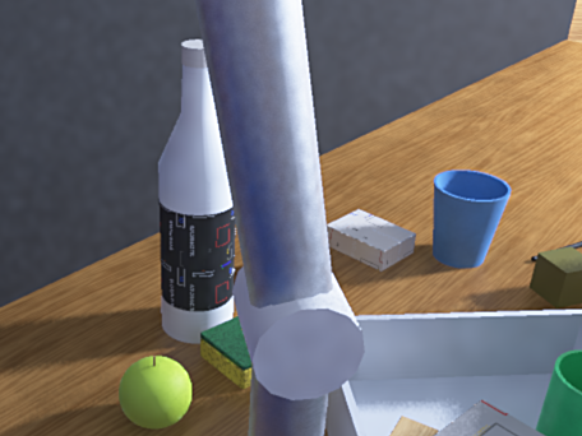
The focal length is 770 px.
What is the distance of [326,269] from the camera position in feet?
1.540

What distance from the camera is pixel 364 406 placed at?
71.6 centimetres

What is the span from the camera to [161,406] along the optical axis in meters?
0.640

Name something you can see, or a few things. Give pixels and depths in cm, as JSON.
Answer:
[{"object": "bottle", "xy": [195, 212], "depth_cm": 71.6}, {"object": "cup", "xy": [466, 218], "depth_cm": 91.9}]

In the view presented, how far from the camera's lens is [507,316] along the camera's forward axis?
73.9 centimetres

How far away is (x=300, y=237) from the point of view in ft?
1.455

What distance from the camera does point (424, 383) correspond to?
0.753 meters

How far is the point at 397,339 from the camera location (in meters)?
0.732

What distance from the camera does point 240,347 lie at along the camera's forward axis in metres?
0.739
